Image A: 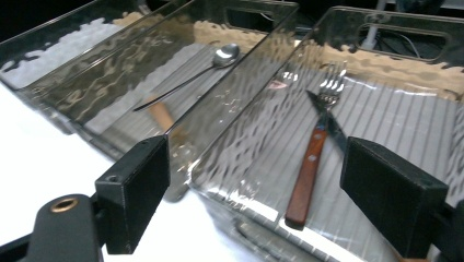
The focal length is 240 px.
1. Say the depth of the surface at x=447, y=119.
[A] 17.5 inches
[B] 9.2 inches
B
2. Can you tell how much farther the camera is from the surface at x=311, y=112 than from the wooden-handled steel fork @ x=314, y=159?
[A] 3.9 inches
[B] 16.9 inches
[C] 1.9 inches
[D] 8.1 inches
C
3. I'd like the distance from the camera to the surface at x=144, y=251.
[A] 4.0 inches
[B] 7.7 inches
B
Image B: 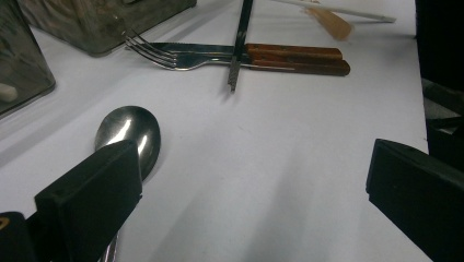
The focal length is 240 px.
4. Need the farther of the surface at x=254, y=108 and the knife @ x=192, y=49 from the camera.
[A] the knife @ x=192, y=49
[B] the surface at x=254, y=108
A
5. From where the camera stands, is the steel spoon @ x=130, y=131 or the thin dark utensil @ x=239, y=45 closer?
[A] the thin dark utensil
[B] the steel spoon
B
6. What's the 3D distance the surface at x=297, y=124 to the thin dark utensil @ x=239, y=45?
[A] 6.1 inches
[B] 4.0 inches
B
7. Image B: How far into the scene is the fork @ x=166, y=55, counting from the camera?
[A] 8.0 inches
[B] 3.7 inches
A
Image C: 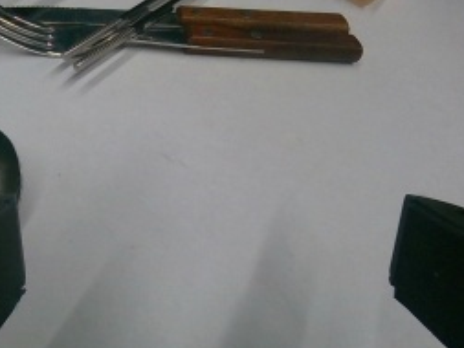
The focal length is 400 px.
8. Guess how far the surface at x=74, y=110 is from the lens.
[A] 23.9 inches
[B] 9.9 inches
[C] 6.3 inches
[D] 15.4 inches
C
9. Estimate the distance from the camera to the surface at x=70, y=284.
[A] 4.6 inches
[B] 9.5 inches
A
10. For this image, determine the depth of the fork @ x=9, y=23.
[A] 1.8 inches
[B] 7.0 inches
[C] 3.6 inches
B
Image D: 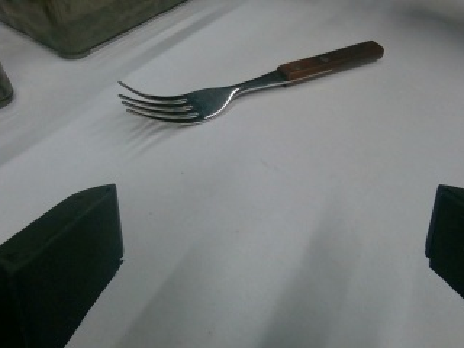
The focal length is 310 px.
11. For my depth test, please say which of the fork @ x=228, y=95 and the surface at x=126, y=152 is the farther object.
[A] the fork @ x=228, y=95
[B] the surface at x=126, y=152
A
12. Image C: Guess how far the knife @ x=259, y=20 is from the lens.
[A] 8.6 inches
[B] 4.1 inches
A
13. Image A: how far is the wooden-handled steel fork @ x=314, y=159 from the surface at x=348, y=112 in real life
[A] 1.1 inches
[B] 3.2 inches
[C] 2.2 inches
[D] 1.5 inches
B
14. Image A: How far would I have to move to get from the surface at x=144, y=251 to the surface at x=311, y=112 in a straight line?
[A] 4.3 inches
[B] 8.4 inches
B
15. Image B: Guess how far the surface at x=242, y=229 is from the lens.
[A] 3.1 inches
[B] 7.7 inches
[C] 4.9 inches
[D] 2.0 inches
C
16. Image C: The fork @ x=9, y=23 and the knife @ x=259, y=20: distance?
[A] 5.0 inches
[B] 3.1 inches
A
